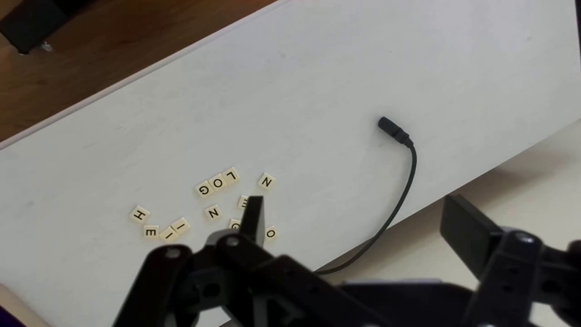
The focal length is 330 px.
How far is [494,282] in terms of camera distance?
0.087 metres

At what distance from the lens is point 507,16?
1.500 ft

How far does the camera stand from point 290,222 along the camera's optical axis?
0.479m

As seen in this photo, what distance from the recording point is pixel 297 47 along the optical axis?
403 millimetres

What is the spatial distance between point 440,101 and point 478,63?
0.074 meters

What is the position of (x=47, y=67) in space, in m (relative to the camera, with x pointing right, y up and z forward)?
(-0.650, 0.260, 0.884)

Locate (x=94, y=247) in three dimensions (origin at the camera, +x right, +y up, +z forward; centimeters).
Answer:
(-25.1, -10.4, 42.2)

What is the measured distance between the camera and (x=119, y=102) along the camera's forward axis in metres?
0.375

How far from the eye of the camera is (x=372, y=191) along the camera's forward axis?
497mm

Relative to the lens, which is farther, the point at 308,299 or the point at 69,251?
the point at 69,251

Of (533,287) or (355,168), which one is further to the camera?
(355,168)

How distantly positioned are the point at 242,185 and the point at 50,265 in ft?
0.839

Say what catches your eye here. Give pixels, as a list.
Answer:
- black power cord (394,131)

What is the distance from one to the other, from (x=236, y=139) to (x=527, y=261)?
0.359 meters

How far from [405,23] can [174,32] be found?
0.719 m

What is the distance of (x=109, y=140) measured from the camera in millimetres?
385

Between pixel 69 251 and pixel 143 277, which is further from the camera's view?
pixel 69 251

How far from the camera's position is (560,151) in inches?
24.52
